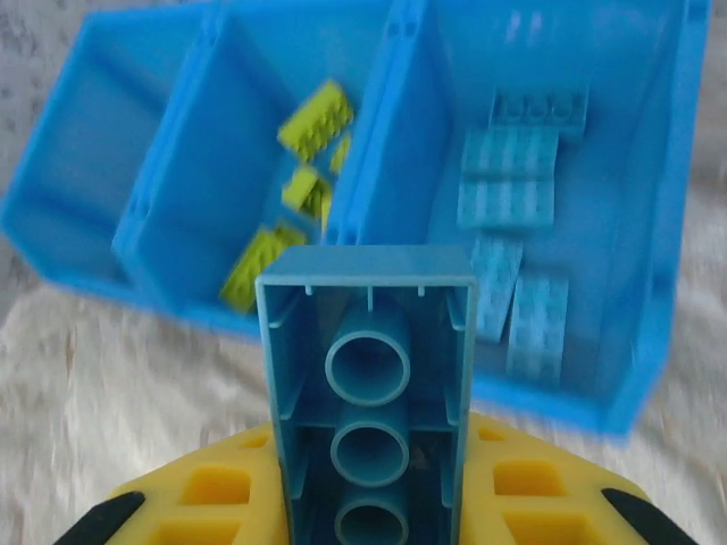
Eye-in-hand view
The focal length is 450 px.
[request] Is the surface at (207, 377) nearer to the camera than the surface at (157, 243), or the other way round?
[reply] surface at (157, 243)
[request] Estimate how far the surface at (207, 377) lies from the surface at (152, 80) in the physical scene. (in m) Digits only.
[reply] 0.295
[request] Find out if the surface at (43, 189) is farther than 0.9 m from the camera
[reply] no
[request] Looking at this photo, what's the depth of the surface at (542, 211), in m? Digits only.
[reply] 0.299
